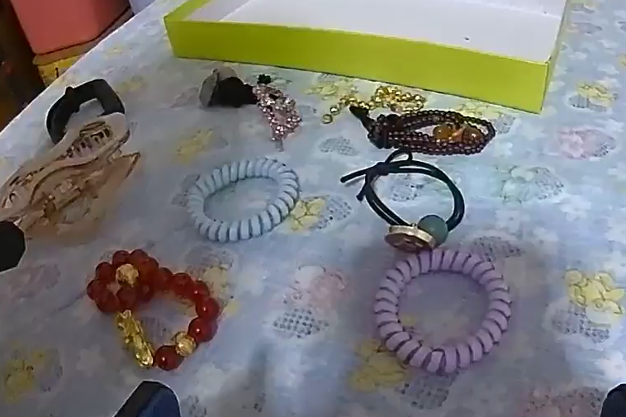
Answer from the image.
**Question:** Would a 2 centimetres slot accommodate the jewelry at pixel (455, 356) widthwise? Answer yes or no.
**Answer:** No

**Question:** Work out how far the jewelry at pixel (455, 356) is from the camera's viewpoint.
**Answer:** 17.5 centimetres

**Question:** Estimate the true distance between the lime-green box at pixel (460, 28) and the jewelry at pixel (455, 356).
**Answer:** 26.1 centimetres

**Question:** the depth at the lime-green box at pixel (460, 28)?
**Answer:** 34.4 centimetres

